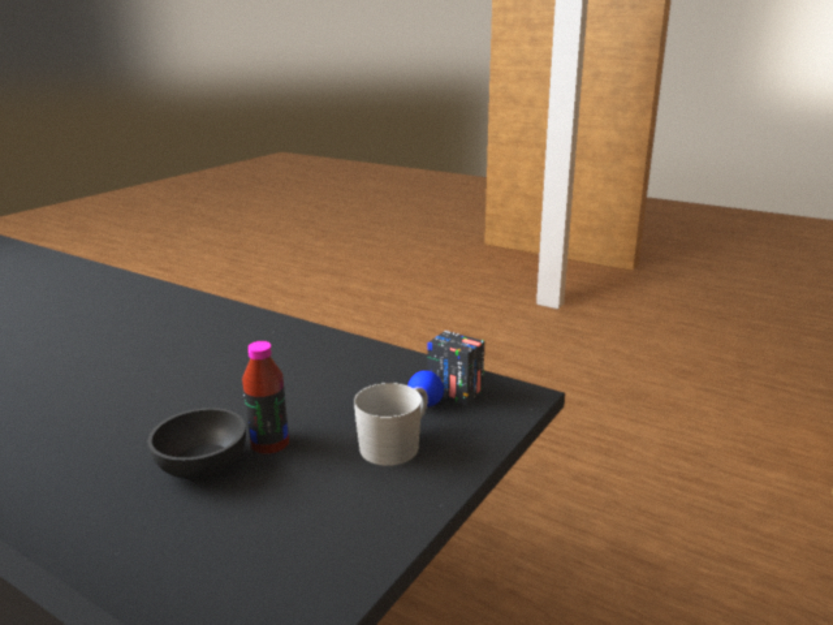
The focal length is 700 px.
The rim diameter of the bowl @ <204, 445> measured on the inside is 0.118 m.
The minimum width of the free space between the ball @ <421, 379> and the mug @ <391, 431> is 0.028 m.
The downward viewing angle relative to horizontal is 23°.
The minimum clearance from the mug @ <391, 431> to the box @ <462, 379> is 0.079 m.
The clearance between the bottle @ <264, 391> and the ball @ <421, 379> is 0.196 m.
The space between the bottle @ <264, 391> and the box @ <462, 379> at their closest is 0.245 m.
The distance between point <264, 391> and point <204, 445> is 0.133 m.
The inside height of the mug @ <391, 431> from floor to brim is 0.076 m.
